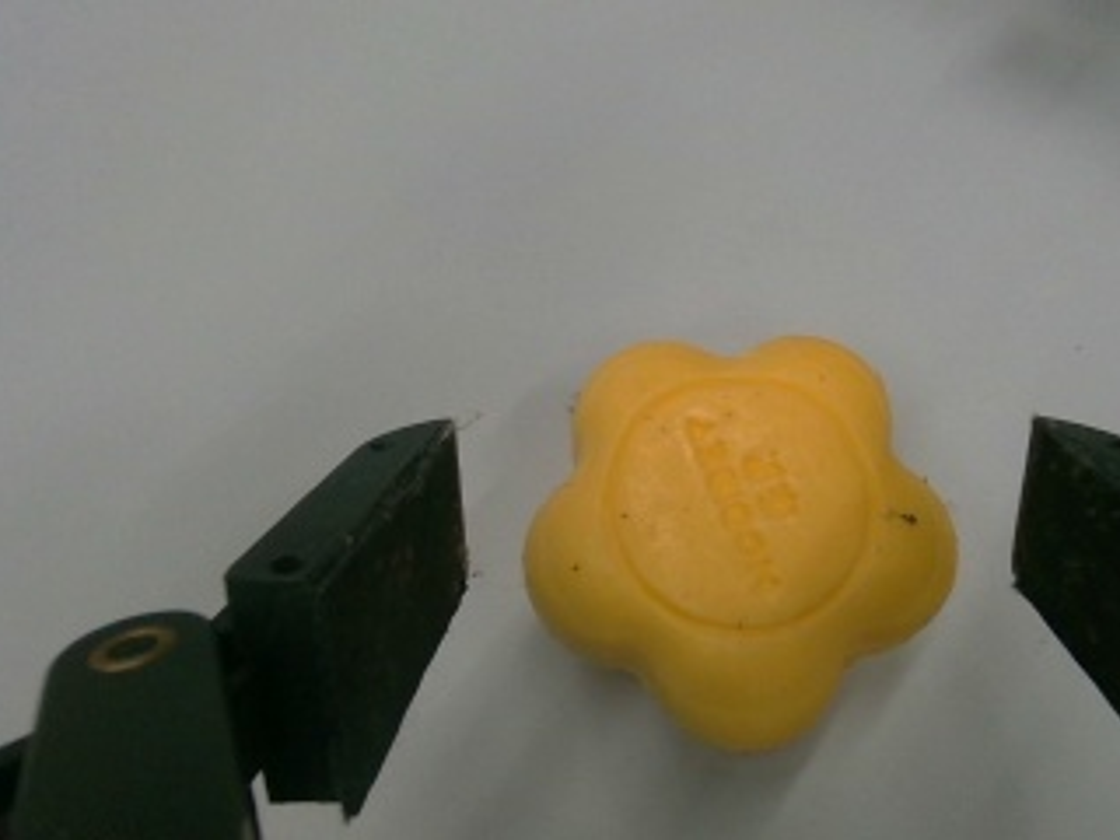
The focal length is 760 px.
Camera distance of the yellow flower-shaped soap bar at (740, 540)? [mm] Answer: Its depth is about 107 mm.
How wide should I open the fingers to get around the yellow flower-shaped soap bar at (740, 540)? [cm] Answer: About 6.0 cm.
